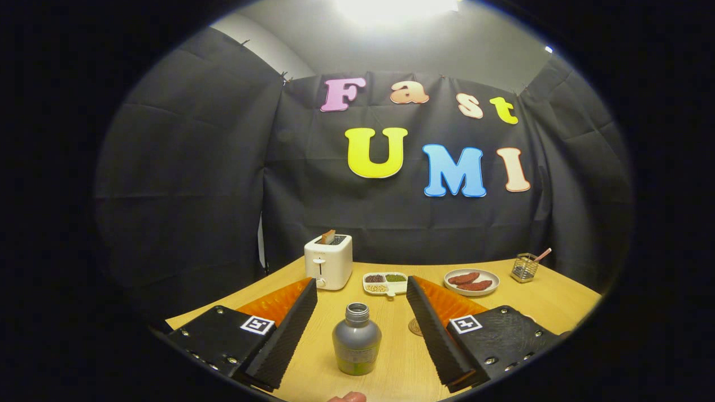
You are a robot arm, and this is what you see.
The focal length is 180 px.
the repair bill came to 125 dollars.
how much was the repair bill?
the repair bill was 125 dollars.

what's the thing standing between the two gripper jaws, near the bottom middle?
a grey bottle

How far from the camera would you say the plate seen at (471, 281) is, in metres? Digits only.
0.471

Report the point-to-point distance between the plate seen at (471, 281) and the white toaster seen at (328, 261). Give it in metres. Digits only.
0.470

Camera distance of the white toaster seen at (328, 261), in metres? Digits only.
0.471

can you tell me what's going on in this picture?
a gripper with two jaws is facing a wooden table with several kitchen items on it, in front of a black cloth backdrop with colorful letters.

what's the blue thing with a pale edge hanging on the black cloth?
a letter m

